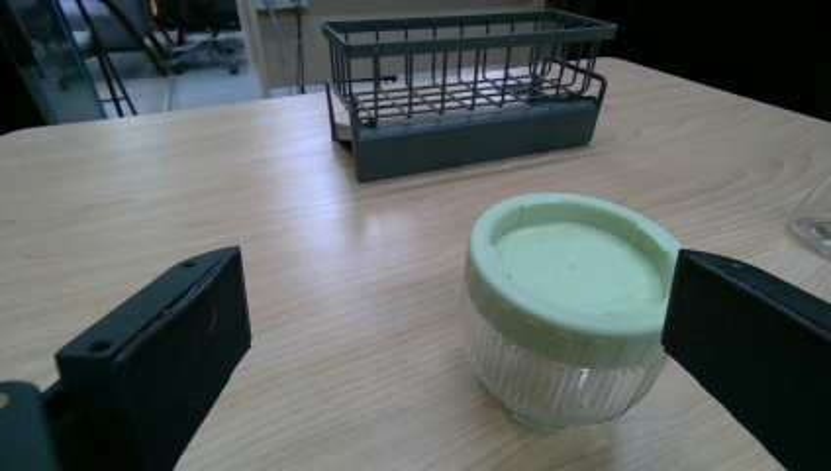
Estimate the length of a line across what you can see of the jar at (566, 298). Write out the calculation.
Actual span ≈ 9.4 cm
Opposite edges: (551, 426), (580, 194)
Span in pixels = √((580 − 551)² + (426 − 194)²) = 234 px
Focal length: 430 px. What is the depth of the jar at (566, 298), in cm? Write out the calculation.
Depth = focal length × actual span ÷ span in pixels = 430 × 9.4 ÷ 234 = 17.3 cm
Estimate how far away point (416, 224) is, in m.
0.292
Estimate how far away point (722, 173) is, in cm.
35.9
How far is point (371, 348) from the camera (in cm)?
20.8
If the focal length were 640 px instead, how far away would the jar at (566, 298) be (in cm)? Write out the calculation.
Depth = focal length × actual span ÷ span in pixels = 640 × 9.4 ÷ 234 = 25.7 cm
